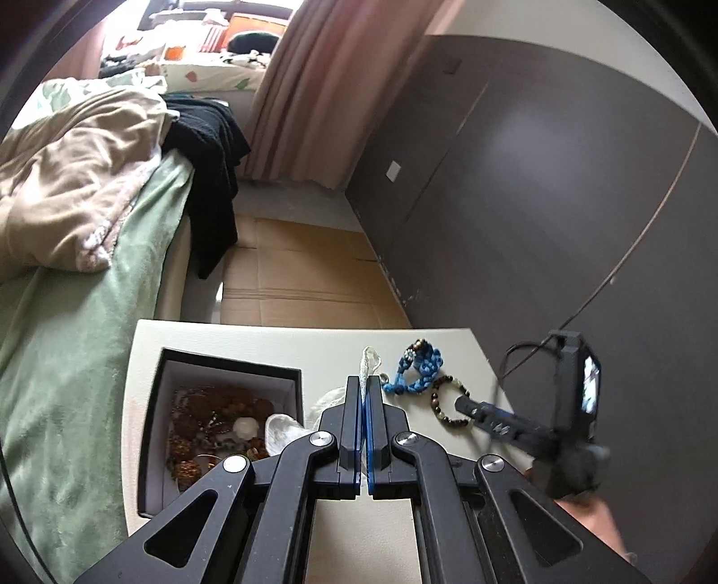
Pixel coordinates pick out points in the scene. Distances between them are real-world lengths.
How far would I have to move to get from the point at [249, 422] to the point at [488, 280] in a straight line? Round it. Reply in plain English.
It comes to 30 in.
What distance is the point at [545, 190] from the camera at? Round it. Reply in plain English.
Close to 23 in.
How far back from the lens is the point at [488, 280]? Round it. Reply in plain English.
The point at [488, 280] sits about 30 in away.
Of the two, the point at [249, 422] and the point at [176, 194], which one is farther back? Reply in plain English.
It's the point at [176, 194].
What is the distance between the camera and the point at [387, 222]? Round it. Reply in plain English.
I'd say 49 in.
Distance of the point at [210, 175] from the lens? Round it. Reply in plain English.
23 in from the camera.
